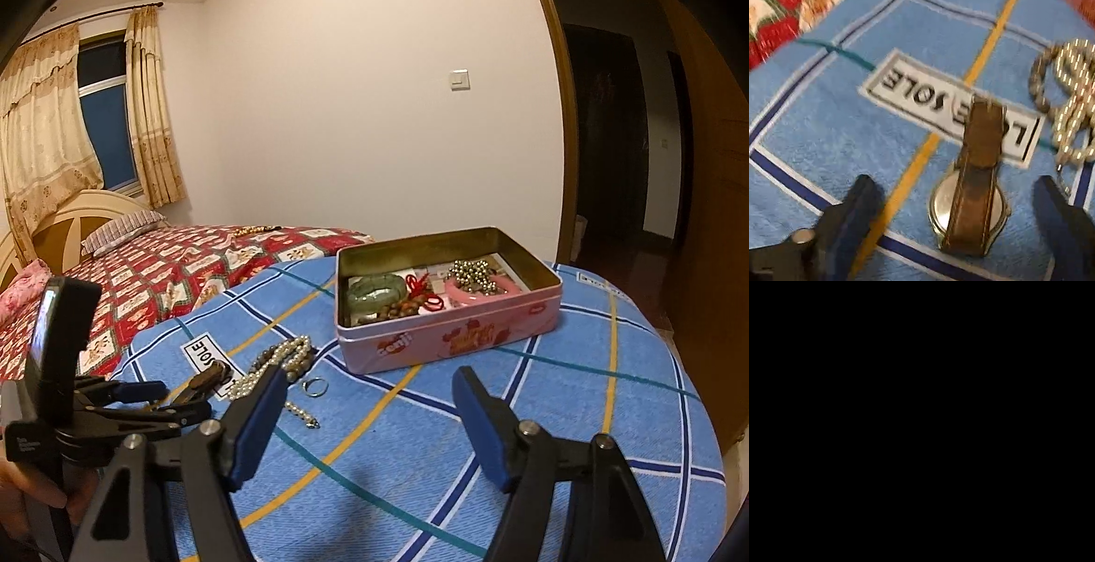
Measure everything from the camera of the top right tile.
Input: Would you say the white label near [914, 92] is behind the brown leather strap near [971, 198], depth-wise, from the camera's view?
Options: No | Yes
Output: Yes
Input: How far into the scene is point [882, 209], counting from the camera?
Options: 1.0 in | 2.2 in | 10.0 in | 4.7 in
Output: 4.7 in
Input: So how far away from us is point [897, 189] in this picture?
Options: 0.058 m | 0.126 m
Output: 0.126 m
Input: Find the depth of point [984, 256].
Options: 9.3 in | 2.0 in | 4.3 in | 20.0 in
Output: 4.3 in
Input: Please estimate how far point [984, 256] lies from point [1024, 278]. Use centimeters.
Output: 2.0 cm.
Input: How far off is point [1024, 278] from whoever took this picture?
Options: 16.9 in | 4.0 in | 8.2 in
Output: 4.0 in
